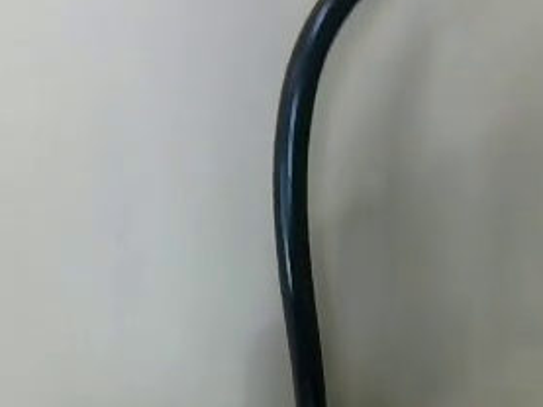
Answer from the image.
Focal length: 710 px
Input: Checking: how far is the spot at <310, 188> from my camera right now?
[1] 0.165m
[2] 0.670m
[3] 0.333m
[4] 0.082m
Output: 1
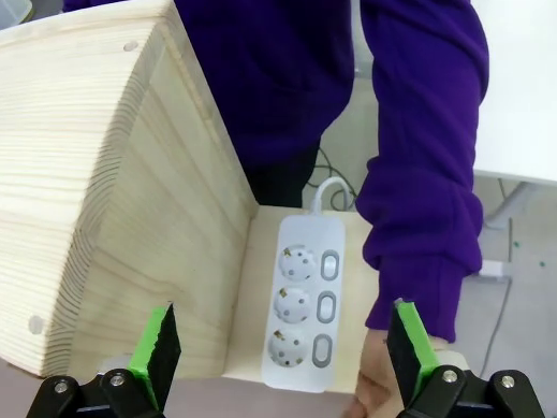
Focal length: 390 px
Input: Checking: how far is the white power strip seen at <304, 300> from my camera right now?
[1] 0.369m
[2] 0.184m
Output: 1
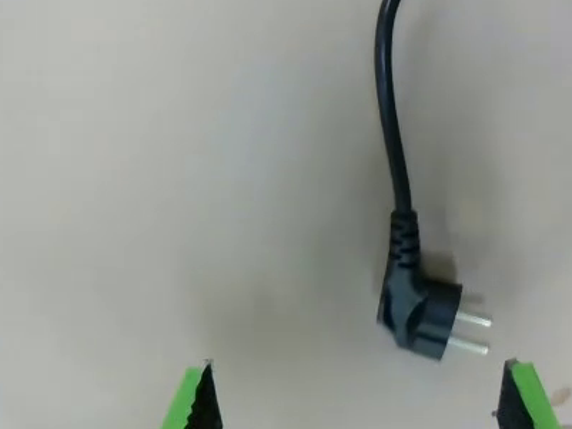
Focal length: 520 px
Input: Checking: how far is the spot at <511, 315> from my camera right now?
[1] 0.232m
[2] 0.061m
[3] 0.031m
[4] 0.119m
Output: 1
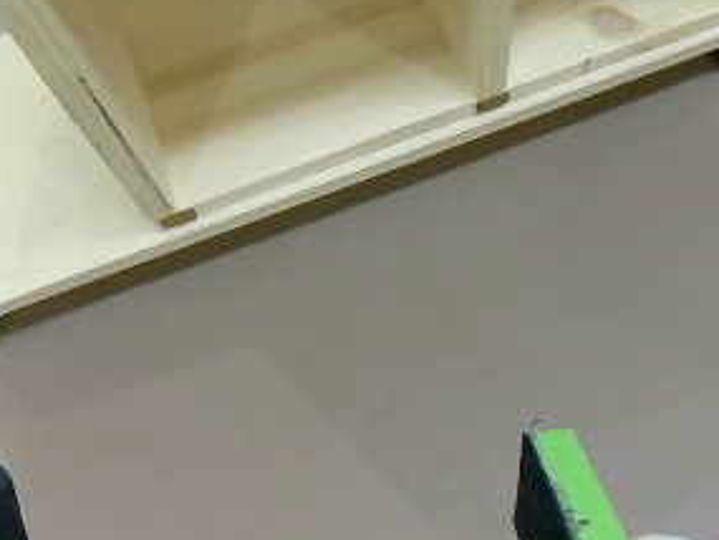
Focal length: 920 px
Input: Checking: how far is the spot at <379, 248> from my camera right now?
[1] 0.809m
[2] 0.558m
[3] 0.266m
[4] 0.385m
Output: 2
